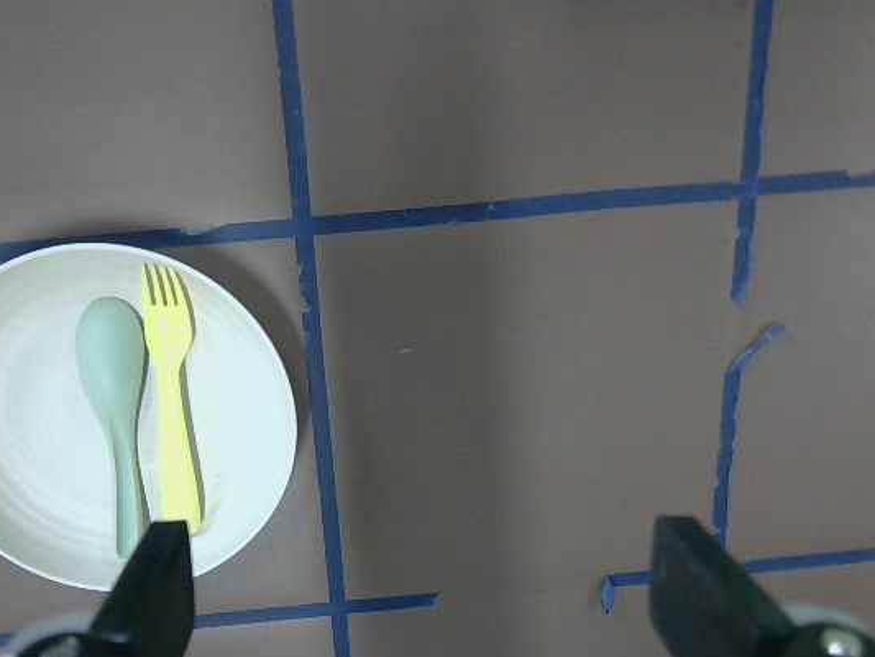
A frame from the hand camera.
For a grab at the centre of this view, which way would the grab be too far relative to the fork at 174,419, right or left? right
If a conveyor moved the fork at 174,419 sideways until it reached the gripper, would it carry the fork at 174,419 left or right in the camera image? right
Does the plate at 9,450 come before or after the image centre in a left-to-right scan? before
